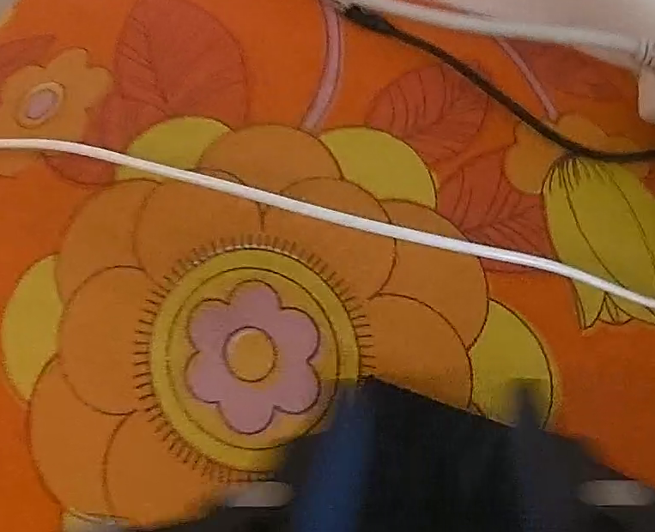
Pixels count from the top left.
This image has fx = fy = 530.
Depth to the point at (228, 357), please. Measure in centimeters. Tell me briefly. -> The distance between the lens and the point at (228, 357) is 14.4 cm.
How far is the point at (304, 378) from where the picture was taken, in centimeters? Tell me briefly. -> In camera coordinates, the point at (304, 378) has a depth of 14.1 cm.
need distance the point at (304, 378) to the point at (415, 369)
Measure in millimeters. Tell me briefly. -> The 3D distance between the point at (304, 378) and the point at (415, 369) comes to 31 mm.
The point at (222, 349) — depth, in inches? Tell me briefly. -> The point at (222, 349) has a depth from the camera of 5.7 in.
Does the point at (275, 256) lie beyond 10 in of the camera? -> No
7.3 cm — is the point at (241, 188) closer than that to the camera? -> No
